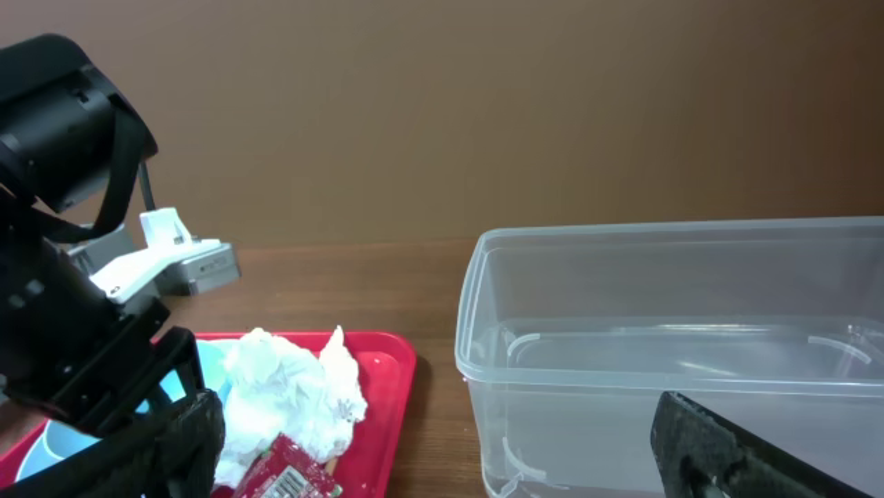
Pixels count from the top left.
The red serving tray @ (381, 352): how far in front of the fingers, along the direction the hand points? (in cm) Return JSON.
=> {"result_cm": 26.5}
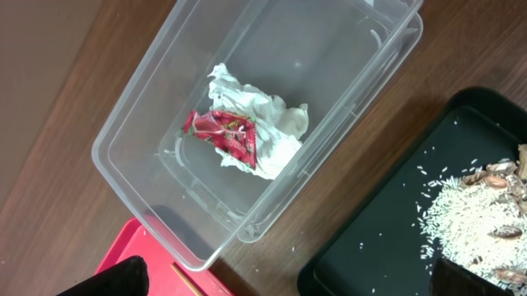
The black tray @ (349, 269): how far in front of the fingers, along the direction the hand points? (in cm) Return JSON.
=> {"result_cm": 18.0}
